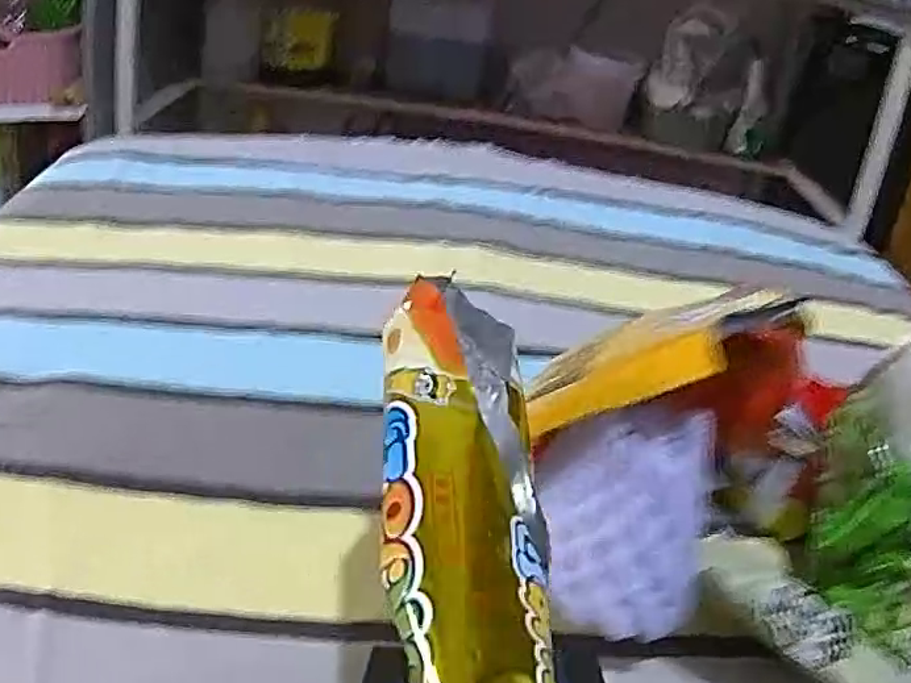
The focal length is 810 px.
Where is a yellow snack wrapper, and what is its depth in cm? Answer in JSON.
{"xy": [469, 528], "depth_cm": 12.2}
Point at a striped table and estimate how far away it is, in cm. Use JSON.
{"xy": [26, 503], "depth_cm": 21.9}
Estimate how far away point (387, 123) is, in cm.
123.5
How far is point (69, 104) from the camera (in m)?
0.879
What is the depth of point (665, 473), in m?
0.183
